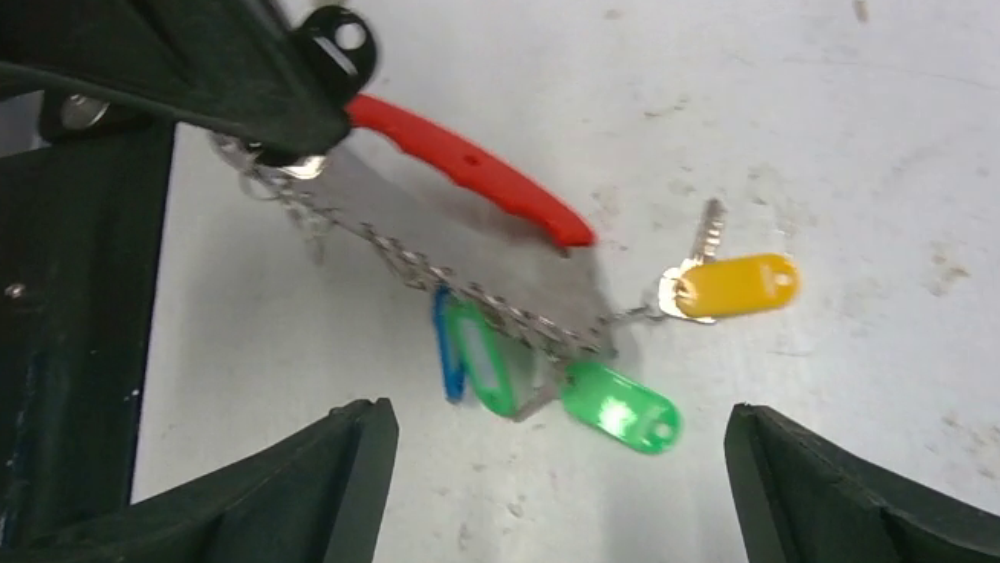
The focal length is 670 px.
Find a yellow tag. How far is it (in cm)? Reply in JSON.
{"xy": [736, 285], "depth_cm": 25.8}
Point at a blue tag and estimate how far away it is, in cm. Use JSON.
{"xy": [453, 364], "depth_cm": 26.7}
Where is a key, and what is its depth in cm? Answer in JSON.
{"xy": [713, 214], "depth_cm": 27.3}
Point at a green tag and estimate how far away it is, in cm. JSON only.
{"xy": [610, 403], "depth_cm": 25.6}
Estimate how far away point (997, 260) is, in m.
0.24
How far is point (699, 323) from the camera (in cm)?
26.1
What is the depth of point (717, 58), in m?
0.29
